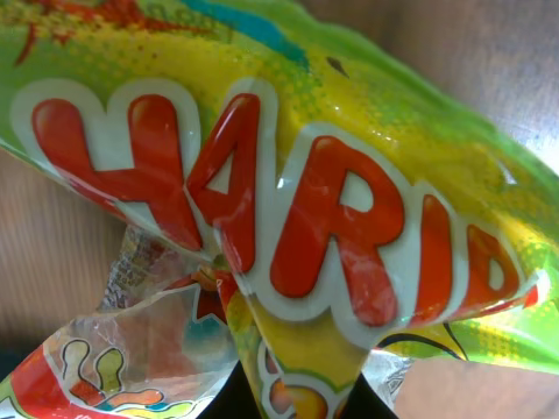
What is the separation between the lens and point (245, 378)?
63mm

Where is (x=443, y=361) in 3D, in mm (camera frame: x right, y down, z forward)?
(57, 53, 130)

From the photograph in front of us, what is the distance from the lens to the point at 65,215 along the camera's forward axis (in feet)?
0.529

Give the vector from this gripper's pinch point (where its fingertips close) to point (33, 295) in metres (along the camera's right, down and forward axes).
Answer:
(-0.126, 0.009, 0.097)

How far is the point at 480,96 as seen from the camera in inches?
3.71

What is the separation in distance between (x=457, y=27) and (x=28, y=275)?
0.206 metres

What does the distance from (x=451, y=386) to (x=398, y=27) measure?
12.0cm

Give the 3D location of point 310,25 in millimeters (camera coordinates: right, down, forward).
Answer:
(8, -47, 96)

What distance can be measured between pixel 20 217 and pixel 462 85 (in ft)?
0.600

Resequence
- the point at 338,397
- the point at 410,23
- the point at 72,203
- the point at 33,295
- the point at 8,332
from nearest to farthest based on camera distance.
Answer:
the point at 338,397
the point at 410,23
the point at 72,203
the point at 33,295
the point at 8,332

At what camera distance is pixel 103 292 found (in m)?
0.174

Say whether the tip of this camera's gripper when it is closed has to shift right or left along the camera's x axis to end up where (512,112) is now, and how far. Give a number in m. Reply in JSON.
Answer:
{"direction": "right", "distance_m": 0.056}

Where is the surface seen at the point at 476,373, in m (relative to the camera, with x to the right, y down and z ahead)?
(0.068, 0.056, 0.127)

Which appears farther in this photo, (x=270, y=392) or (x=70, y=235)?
(x=70, y=235)

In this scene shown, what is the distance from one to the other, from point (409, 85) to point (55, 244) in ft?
0.527

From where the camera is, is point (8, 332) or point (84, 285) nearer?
point (84, 285)

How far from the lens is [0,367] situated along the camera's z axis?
0.227 m

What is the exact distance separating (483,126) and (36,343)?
23.8 centimetres

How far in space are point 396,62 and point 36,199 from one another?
153mm

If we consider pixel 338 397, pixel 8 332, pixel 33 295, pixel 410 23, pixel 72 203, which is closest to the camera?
pixel 338 397

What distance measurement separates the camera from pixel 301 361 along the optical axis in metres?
0.062

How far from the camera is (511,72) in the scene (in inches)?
3.55

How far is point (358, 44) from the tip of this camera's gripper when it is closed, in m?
0.079

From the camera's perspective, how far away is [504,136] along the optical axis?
0.093 m

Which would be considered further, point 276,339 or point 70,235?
point 70,235

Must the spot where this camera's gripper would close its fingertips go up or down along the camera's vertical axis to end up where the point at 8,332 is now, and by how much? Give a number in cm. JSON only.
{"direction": "down", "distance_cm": 3.4}

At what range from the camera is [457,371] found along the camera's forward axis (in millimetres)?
130
